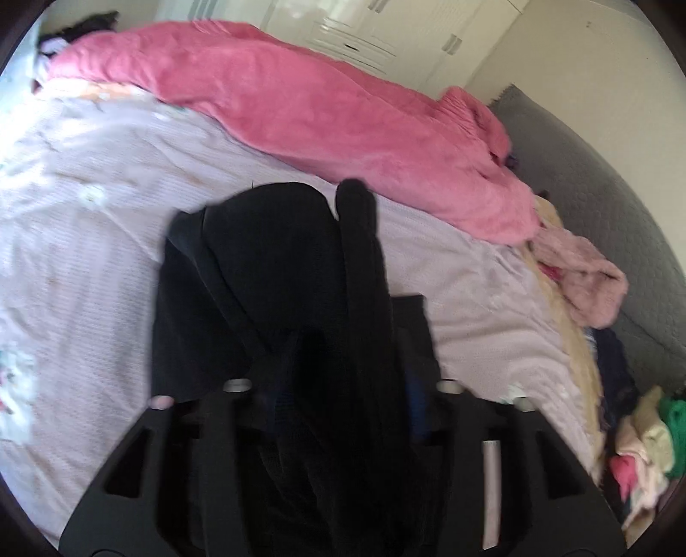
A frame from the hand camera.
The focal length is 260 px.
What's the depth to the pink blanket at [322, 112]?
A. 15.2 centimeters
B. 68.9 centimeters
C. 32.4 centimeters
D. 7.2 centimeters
C
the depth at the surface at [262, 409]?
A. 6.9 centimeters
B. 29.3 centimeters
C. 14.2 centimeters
A
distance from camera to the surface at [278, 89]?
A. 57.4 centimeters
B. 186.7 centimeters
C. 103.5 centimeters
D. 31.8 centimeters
D
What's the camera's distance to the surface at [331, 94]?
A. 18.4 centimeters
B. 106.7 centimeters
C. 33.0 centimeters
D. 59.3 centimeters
C
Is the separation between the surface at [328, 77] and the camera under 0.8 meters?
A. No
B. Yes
B
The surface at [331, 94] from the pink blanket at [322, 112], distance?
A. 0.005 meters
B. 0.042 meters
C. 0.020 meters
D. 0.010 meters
B
